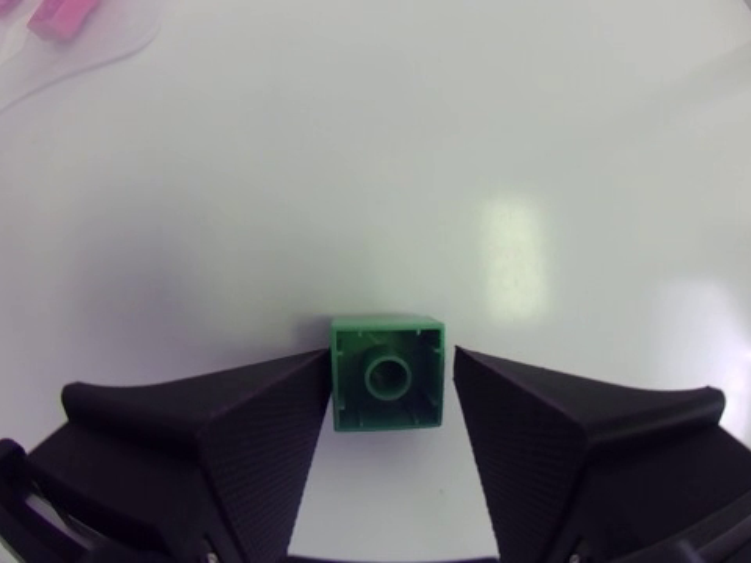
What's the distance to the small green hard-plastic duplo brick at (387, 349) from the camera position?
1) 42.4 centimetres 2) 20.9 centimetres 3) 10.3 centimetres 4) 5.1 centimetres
3) 10.3 centimetres
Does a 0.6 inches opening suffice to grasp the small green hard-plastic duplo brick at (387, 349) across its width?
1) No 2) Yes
1) No
